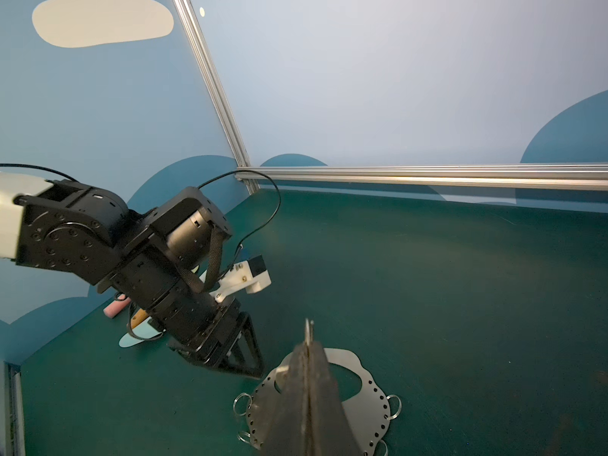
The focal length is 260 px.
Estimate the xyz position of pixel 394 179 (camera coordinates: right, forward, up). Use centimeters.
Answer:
(20.2, 55.9, 10.4)

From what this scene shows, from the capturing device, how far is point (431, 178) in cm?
51.0

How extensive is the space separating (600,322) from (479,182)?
0.791ft

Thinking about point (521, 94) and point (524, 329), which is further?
point (521, 94)

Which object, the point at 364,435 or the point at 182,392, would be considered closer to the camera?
the point at 364,435

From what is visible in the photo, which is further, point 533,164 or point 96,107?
point 96,107

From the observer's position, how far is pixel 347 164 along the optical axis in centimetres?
67.1

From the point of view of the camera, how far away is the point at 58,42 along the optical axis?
0.538 m

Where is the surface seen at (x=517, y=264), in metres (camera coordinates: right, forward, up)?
(0.317, 0.382, -0.049)

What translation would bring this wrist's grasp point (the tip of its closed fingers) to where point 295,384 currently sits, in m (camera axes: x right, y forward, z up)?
(-0.002, -0.020, 0.001)

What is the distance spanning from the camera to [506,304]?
0.340 m

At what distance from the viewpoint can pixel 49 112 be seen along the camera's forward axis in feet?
1.800

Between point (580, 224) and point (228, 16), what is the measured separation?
85.2 cm

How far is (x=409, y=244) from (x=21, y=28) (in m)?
0.879

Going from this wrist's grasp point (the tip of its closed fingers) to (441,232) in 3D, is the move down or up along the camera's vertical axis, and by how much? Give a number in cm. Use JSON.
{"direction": "up", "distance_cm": 3.7}

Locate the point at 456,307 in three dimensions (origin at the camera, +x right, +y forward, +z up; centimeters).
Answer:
(21.0, 35.9, -10.1)

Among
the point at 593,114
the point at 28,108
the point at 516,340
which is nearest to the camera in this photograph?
the point at 516,340

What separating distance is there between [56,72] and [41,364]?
573 millimetres

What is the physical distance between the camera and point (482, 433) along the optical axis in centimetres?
25.4

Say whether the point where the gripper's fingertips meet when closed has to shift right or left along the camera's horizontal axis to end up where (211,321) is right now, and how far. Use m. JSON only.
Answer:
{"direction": "left", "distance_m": 0.099}

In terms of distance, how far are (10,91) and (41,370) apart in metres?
0.521

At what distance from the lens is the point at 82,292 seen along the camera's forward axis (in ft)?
2.123

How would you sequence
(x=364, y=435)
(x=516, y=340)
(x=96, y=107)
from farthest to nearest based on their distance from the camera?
(x=96, y=107)
(x=516, y=340)
(x=364, y=435)

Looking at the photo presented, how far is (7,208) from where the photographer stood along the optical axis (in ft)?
0.648

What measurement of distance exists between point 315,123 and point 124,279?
1.822 feet

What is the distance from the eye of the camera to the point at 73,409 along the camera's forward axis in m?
0.419

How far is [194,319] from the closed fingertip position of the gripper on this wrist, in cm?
21.3
